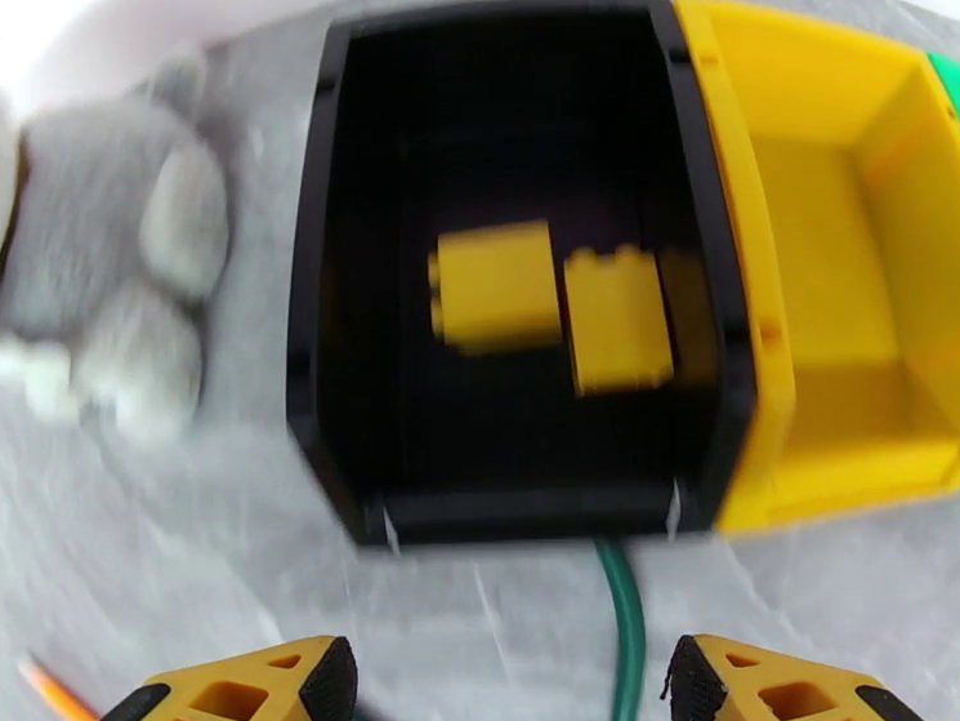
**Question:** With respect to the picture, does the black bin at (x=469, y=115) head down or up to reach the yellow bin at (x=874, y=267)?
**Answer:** Down.

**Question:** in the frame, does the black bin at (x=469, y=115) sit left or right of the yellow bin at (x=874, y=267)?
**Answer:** Left.

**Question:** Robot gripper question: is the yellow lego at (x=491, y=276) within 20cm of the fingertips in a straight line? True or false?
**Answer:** True.

